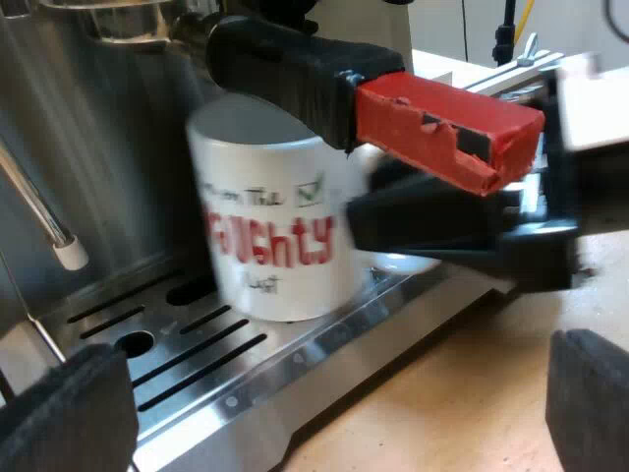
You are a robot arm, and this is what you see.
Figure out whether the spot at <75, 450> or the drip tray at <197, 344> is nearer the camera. Between the drip tray at <197, 344> and the spot at <75, 450>, the one closer to the camera is the spot at <75, 450>.
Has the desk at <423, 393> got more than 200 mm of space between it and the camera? yes
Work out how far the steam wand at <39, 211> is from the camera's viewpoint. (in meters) In camera coordinates, the steam wand at <39, 211> has a depth of 0.286 m.
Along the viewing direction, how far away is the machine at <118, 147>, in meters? Seen from the camera, the machine at <118, 147> lies at a depth of 0.306 m.
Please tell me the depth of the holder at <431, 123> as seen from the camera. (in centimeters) Measured from the camera, the holder at <431, 123> is 14.6 cm away.
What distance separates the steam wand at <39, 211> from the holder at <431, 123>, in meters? Straight-line distance, the steam wand at <39, 211> to the holder at <431, 123>: 0.214 m.
